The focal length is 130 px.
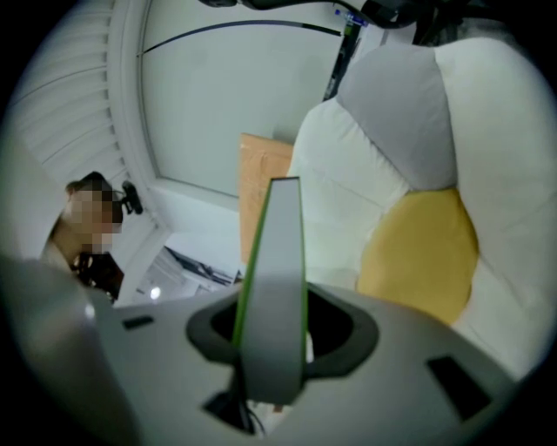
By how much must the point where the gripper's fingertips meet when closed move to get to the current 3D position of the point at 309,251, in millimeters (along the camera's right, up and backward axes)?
(112, -73, -397)

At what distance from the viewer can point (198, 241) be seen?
7.228ft

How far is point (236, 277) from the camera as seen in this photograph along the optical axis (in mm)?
2114

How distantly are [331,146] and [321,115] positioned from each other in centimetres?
9.9

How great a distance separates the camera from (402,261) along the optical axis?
0.25 metres

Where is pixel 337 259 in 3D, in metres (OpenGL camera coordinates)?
(0.198, -0.145, -0.448)

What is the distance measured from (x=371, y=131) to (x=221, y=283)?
6096 millimetres

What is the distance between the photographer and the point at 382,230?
1.139ft

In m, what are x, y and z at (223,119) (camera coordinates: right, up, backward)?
(-0.528, 0.886, -0.955)

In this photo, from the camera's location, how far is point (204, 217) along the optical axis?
1.63 meters

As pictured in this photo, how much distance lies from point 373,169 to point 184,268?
7536mm

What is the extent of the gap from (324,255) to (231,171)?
1.29m

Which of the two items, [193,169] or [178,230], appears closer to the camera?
[193,169]

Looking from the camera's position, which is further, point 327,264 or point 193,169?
point 193,169

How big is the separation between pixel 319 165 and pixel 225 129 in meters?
1.11

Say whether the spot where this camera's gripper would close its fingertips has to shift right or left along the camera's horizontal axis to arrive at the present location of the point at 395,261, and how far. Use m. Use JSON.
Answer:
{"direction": "right", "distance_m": 0.301}

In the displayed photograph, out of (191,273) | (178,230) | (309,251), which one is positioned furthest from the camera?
(191,273)

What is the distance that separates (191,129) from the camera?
40.79 inches

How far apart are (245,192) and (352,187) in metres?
0.98

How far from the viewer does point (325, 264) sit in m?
0.47

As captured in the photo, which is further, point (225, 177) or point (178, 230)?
point (178, 230)

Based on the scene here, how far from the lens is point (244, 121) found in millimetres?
951

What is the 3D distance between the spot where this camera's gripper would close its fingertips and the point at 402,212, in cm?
38.1

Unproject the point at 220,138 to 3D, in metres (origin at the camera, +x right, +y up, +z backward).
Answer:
(-0.596, 0.774, -1.089)

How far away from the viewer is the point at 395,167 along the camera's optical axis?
26.1 centimetres

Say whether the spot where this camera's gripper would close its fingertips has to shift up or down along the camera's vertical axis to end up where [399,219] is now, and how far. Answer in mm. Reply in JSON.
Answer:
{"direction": "up", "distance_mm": 51}

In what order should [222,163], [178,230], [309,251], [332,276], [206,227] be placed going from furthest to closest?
[178,230] → [206,227] → [222,163] → [309,251] → [332,276]
